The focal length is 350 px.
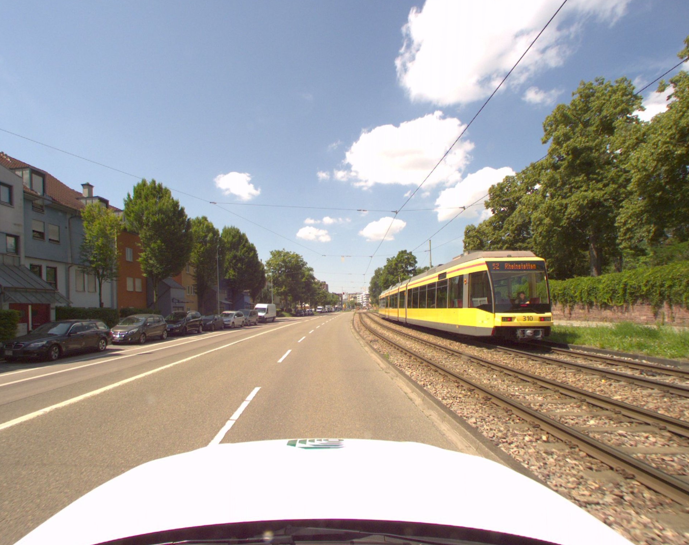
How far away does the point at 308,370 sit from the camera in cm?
844

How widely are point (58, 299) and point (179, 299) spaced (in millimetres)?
15800

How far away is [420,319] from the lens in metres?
20.2

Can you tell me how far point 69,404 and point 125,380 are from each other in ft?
6.81

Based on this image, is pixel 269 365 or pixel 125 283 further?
pixel 125 283

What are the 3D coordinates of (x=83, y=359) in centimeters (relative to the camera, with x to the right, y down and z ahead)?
(-1011, 327, 1232)

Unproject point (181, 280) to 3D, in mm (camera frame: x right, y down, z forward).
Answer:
(-19453, 956, 39832)

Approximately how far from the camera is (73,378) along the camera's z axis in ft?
25.2

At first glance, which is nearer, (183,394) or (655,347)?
(183,394)

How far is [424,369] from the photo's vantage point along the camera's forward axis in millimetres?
8642

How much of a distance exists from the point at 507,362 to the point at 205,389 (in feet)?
25.4

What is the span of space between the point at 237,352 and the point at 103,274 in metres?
21.0

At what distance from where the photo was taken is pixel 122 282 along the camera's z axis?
29.3m

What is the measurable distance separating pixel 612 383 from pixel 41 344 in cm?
1675

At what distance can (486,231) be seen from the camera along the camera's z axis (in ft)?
132

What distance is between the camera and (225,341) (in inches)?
667

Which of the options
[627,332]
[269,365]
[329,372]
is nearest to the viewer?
[329,372]

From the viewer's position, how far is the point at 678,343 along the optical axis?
9692 millimetres

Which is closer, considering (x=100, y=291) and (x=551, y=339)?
(x=551, y=339)

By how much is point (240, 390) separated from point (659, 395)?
23.0 ft

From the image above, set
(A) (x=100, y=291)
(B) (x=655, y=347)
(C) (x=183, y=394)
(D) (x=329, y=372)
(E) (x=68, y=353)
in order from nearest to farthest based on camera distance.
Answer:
1. (C) (x=183, y=394)
2. (D) (x=329, y=372)
3. (B) (x=655, y=347)
4. (E) (x=68, y=353)
5. (A) (x=100, y=291)

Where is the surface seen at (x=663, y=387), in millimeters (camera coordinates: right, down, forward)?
(5374, 1959, 6381)

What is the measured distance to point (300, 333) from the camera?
21797 mm
